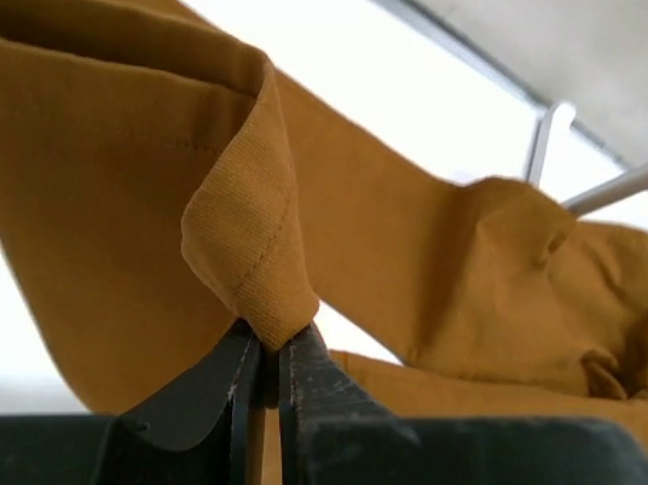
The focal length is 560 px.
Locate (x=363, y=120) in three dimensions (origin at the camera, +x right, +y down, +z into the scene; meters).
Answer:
(0.044, -0.137, 0.632)

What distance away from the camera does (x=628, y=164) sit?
809mm

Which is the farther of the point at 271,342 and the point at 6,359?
the point at 6,359

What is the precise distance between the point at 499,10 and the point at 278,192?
680 millimetres

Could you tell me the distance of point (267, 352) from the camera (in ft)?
0.388

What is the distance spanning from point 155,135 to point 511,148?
64.3cm

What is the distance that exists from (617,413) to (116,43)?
1.989 feet

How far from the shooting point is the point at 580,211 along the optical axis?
607 millimetres

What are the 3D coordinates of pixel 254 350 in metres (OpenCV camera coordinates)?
(-0.014, 0.022, 0.112)

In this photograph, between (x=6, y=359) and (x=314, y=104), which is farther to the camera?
(x=314, y=104)

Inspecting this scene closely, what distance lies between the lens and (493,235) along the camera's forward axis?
59.6 centimetres

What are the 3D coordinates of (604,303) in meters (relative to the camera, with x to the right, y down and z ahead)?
(0.327, 0.072, 0.663)

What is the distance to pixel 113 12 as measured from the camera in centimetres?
12.6

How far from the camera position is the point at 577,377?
596 millimetres

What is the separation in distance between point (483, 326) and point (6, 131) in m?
0.499

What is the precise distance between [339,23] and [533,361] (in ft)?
1.438

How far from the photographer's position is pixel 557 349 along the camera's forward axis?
1.942 ft

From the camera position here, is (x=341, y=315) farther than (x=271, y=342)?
Yes

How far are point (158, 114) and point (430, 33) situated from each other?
2.158 feet

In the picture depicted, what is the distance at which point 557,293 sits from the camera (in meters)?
0.632

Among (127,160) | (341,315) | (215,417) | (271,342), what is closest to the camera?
(215,417)

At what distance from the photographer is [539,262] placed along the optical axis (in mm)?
619

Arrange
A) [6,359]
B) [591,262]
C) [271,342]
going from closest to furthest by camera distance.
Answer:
1. [271,342]
2. [6,359]
3. [591,262]
